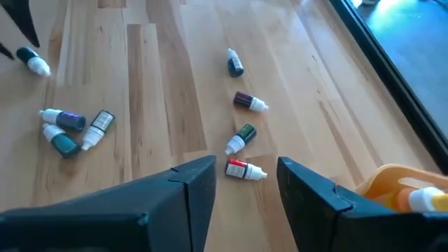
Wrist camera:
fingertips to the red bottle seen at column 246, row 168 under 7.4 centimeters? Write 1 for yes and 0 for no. 0
